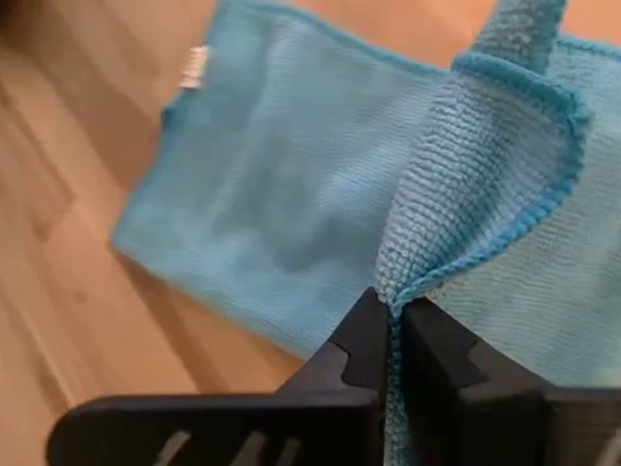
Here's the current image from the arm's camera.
Q: If you measured straight from the point at (x=556, y=341) to the point at (x=533, y=290) with a ruler, what would you get? In centimetres, please.
A: Approximately 2.2 centimetres
Q: Which one is closer to the lens, the point at (x=512, y=220) or the point at (x=556, y=341), in this image?
A: The point at (x=512, y=220)
Q: Estimate the camera's range to the point at (x=60, y=438). In centimetres, please.
A: Approximately 3.8 centimetres
Q: Can you measure the point at (x=410, y=306) to the point at (x=60, y=438)? In centimetres, please.
A: Approximately 6.8 centimetres
Q: For this image, determine the depth of the point at (x=368, y=79). In centimetres, please.
A: Approximately 20.4 centimetres
Q: distance from camera to the point at (x=268, y=48)? In centimetres, please.
A: Approximately 22.9 centimetres
